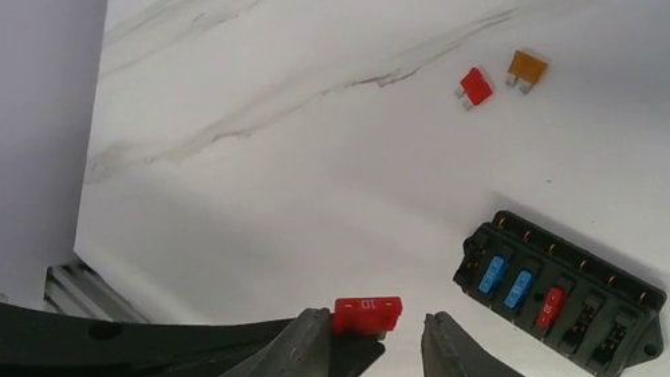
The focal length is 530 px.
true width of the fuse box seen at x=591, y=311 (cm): 5.1
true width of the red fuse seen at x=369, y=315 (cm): 1.0
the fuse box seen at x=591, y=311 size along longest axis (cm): 10.8
